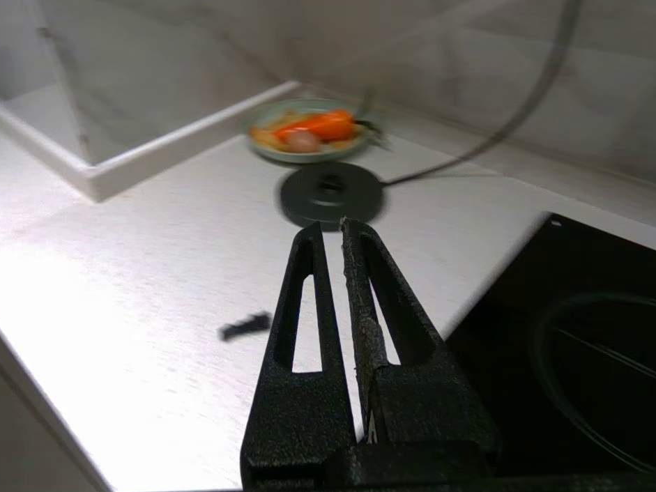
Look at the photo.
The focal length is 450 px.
Q1. Which is the more distant of the spot at pixel <252, 41> and the spot at pixel <645, 243>? Return JSON.
A1. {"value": "spot at pixel <252, 41>"}

Q2. Please compute the straight-line distance between the spot at pixel <443, 181> and the spot at pixel <385, 136>. (in m) No need to be exact. Return JSON.
A2. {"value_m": 0.14}

Q3. How far would I have to move to get from the spot at pixel <252, 41> to the spot at pixel <608, 427> in a straight line (m)? No need to be exact. Return JSON.
A3. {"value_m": 0.67}

